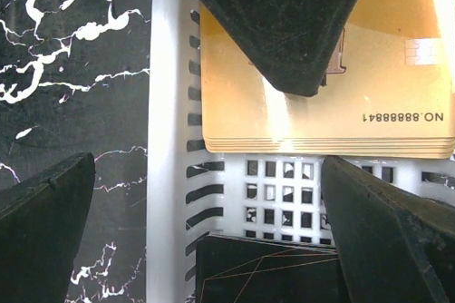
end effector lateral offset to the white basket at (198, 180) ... 0.3 centimetres to the left
